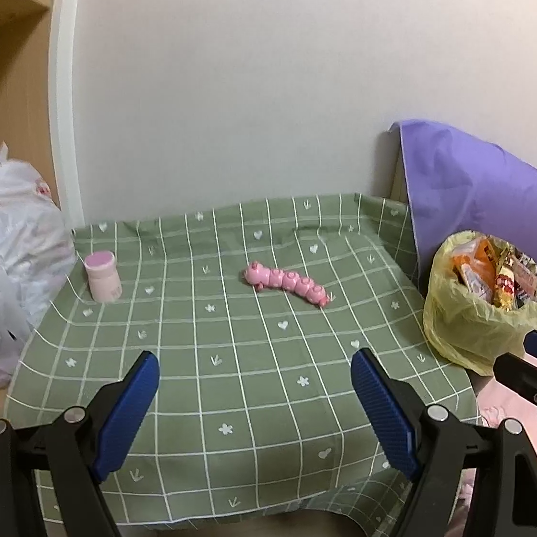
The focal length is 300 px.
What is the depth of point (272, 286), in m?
0.480
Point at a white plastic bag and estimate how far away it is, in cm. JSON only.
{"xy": [1, 256], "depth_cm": 24.5}
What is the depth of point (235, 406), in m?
0.305
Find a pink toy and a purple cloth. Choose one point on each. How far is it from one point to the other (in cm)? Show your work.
Pink toy: at (262, 278), depth: about 47.6 cm
Purple cloth: at (463, 182), depth: about 44.8 cm
Offset across the image: about 43.7 cm
Depth offset = 47.6 - 44.8 = 2.8 cm
Straight-line distance = sqrt(offset across the image^2 + depth offset^2) = sqrt(43.7^2 + 2.8^2) = 43.8 cm
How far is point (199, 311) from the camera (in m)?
0.428
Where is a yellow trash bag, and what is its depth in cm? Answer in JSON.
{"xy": [471, 332], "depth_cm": 32.1}
